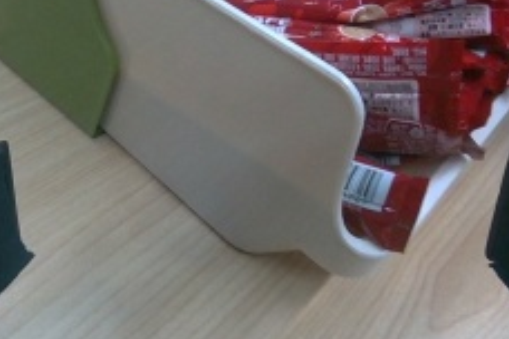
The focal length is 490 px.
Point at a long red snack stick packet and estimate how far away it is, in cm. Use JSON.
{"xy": [382, 195], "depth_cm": 13.1}
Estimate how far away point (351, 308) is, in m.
0.188
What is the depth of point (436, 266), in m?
0.200
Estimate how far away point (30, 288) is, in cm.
19.1
